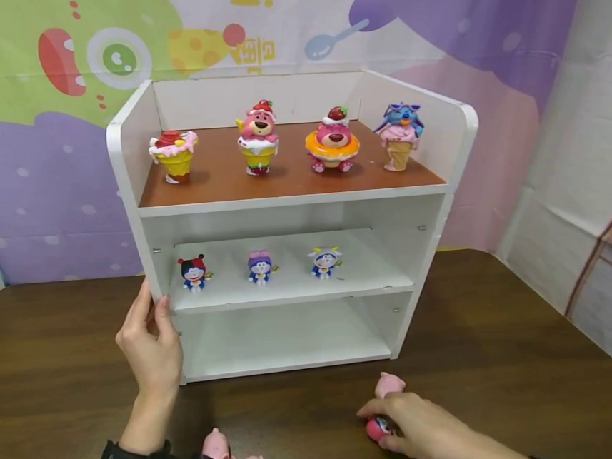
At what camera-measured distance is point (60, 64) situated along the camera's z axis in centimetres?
42.6

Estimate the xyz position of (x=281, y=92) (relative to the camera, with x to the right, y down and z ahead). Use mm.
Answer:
(-37, -222, 523)

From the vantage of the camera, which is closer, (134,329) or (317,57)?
(134,329)

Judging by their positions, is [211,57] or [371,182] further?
[211,57]

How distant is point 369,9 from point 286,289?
42.3 centimetres

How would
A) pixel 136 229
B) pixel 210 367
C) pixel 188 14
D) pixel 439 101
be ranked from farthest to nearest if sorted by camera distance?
pixel 210 367, pixel 188 14, pixel 439 101, pixel 136 229

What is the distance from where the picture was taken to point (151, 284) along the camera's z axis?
36.7cm

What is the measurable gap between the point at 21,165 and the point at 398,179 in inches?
21.15

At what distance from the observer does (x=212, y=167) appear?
0.387 meters

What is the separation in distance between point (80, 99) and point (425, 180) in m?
0.462

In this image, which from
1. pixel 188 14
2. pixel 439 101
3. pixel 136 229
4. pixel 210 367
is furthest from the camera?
pixel 210 367

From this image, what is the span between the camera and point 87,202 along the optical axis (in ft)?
1.824

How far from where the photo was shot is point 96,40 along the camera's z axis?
424 mm

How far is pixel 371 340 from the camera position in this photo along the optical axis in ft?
1.863

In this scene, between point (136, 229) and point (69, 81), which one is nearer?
point (136, 229)

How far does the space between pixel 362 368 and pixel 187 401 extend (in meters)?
0.250

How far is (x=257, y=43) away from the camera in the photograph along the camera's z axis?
483mm

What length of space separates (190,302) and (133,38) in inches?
15.03

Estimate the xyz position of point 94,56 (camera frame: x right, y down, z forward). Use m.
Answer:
(-0.273, -0.250, 0.432)

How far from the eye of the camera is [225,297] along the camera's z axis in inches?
16.48

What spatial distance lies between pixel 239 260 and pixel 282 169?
16.0 centimetres

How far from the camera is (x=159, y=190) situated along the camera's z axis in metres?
0.343

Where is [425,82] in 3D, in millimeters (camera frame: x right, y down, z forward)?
(181, -251, 583)
